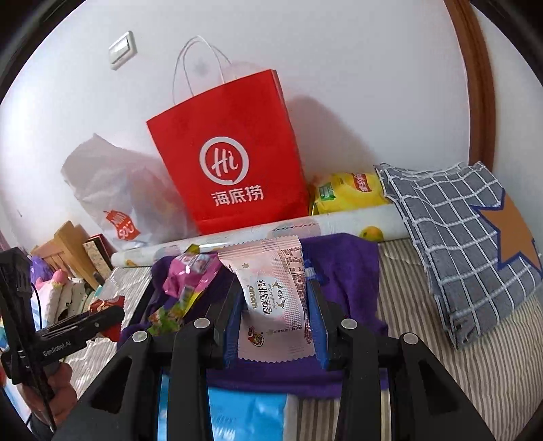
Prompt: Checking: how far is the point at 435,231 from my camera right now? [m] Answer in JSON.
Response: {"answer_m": 0.211}

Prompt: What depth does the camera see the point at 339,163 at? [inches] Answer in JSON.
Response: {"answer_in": 16.4}

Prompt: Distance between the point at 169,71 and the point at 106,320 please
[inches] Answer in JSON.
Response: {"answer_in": 18.4}

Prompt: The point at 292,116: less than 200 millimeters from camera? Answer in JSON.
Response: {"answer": false}

